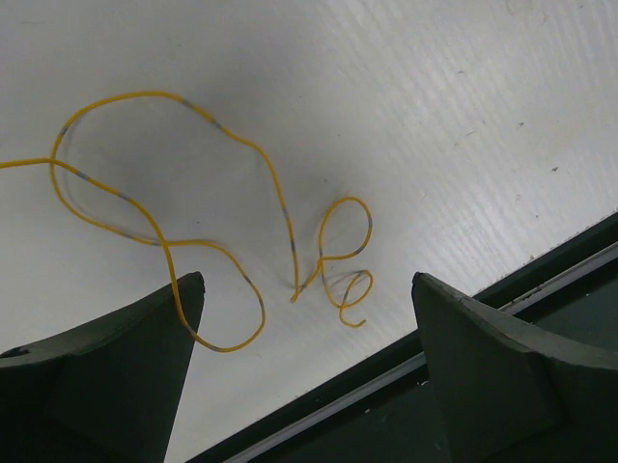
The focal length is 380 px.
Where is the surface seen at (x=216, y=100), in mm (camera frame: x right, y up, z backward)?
(-36, 52, -142)

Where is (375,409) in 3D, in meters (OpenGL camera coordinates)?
(0.040, -0.107, -0.235)

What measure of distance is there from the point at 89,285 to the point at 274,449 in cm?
16.2

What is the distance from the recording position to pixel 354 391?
0.23 metres

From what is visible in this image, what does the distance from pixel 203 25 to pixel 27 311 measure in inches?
6.15

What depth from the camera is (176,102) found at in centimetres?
14.1

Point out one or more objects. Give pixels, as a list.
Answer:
- yellow cable [285,217]
- dark rail [435,387]

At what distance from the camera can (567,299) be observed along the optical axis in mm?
206

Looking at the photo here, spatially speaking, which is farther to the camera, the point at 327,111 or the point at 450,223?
the point at 450,223

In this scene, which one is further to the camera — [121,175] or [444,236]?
[444,236]

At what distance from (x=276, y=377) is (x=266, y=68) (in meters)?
0.16

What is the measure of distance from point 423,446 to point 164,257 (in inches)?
8.39

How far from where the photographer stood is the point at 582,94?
0.15 metres

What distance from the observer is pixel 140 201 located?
0.16 meters

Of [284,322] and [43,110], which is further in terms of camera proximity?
[284,322]

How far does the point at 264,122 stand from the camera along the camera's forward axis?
0.15 meters

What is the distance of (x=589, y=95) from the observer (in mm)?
153

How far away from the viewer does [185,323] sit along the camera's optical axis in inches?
4.98
